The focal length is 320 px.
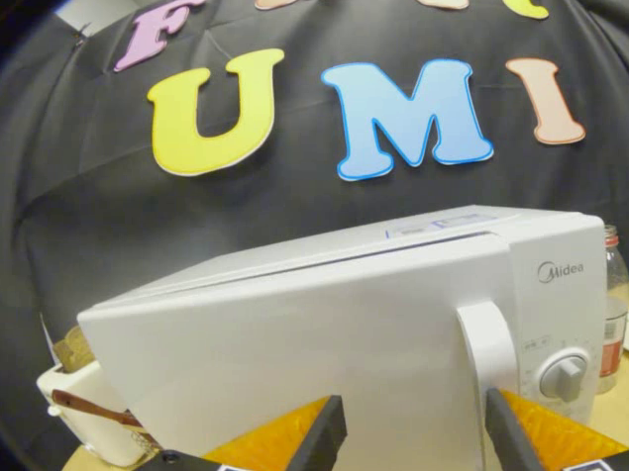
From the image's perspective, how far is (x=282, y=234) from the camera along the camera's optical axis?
647mm

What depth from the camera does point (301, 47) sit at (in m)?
0.66

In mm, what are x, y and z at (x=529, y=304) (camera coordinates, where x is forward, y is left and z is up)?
(149, -123, -46)

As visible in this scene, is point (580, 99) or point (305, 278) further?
point (580, 99)

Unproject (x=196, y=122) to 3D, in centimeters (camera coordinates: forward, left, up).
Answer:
(66.5, 29.3, 29.3)

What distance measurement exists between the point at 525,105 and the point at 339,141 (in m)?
0.49

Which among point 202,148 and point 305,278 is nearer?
point 305,278

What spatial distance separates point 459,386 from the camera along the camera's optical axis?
153mm

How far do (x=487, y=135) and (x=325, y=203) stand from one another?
1.363 feet

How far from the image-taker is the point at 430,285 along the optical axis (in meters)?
0.15

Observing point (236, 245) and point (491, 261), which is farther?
point (236, 245)

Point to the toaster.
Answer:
(103, 433)

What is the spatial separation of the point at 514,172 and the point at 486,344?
65.4 centimetres

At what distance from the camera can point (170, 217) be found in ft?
2.13

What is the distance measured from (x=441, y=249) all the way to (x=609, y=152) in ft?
2.82

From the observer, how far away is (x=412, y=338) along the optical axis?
0.16 m

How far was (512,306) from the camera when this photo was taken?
143mm

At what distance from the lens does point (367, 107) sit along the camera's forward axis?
0.65 m
